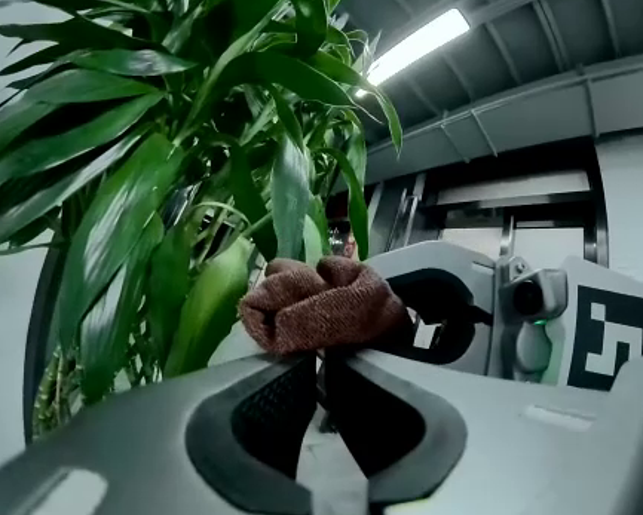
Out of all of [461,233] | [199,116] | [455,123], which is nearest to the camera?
[199,116]

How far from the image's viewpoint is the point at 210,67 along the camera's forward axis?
0.192 metres

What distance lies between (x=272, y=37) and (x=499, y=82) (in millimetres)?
2322

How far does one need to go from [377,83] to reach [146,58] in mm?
2240

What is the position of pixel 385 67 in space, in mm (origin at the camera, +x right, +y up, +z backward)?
(556, 1619, -1496)

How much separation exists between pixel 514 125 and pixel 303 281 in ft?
7.783

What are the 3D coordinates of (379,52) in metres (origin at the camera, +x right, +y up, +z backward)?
(0.508, 1.753, -1.448)

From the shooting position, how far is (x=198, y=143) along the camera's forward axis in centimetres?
23.3

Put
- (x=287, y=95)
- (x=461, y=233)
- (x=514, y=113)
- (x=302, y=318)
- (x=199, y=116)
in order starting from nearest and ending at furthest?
(x=302, y=318) → (x=199, y=116) → (x=287, y=95) → (x=514, y=113) → (x=461, y=233)

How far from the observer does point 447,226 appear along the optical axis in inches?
112.33

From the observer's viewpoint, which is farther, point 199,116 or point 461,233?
point 461,233

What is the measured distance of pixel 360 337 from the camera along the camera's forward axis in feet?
0.314

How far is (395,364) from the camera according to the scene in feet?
0.255

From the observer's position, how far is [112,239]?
116 millimetres

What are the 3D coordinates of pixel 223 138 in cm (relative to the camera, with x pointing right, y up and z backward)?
(-11.4, 13.6, -22.4)

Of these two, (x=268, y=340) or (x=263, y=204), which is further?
(x=263, y=204)

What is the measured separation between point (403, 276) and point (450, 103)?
259.3 centimetres

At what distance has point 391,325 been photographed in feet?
0.374

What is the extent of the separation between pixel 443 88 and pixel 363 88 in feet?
7.467

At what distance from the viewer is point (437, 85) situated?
1659mm

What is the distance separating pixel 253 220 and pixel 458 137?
2.401 meters

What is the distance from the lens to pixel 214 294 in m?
0.160

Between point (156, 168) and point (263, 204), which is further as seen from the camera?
point (263, 204)
